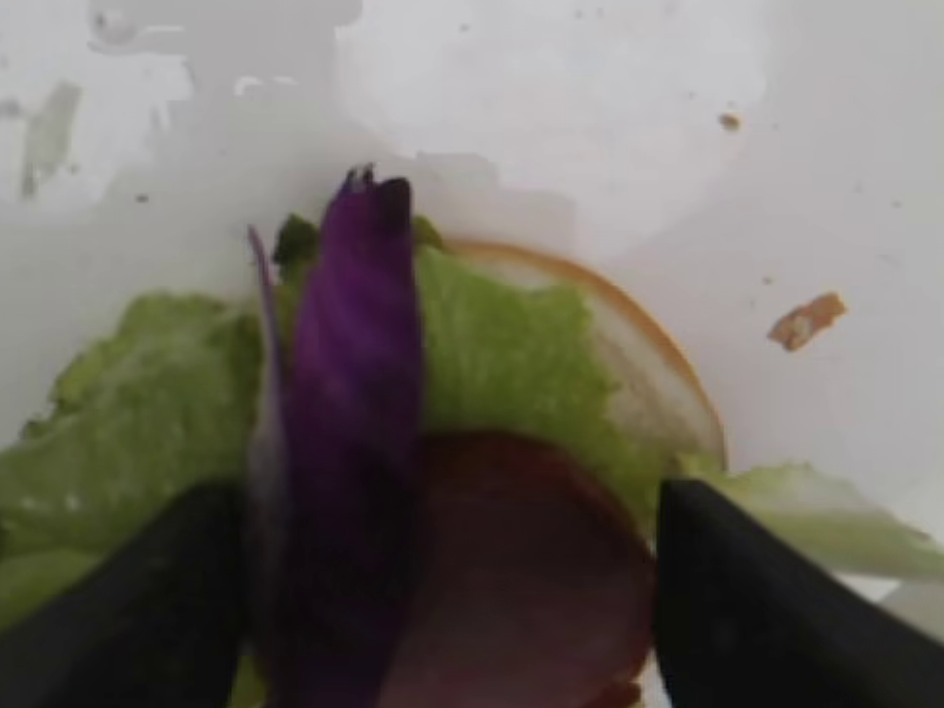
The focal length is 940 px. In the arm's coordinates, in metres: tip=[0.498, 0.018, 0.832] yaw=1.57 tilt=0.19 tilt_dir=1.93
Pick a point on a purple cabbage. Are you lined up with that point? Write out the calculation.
Purple cabbage: at (340, 591)
Where the gripper would land: (441, 526)
Gap right in the picture ~ -0.014 m
Gap up in the picture ~ -0.002 m
Picture right, in the arm's axes = (cos(yaw), sin(yaw)) = (cos(1.57), sin(1.57)) = (0.001, 1.000)
Picture up, in the arm's axes = (-sin(yaw), cos(yaw)) = (-1.000, 0.001)
Move = gap right * picture right + gap up * picture up = -0.014 * (0.001, 1.000) + (-0.002) * (-1.000, 0.001) = (0.002, -0.014) m
Target = tip + move = (0.498, 0.018) + (0.002, -0.014) = (0.500, 0.004) m
Length of the move = sqrt(0.002**2 + (-0.014)**2) = 0.014 m
Lined up (within 0.02 m)? 0.014 < 0.02, so yes
